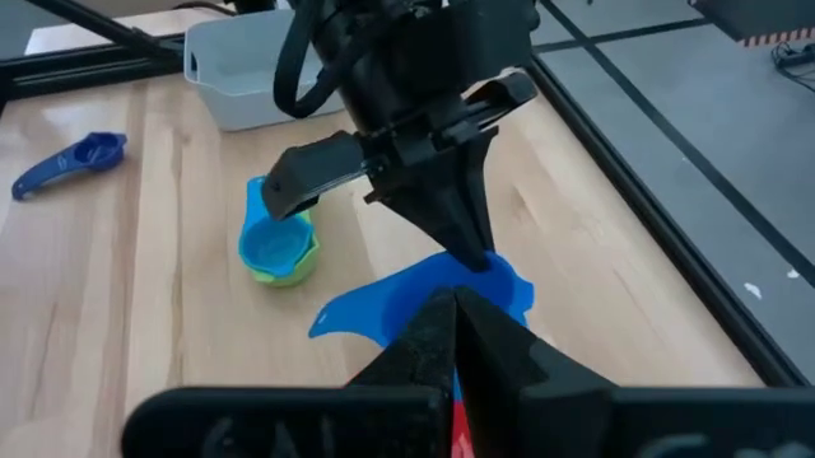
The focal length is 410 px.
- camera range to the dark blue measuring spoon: 487mm
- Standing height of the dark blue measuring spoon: 22mm
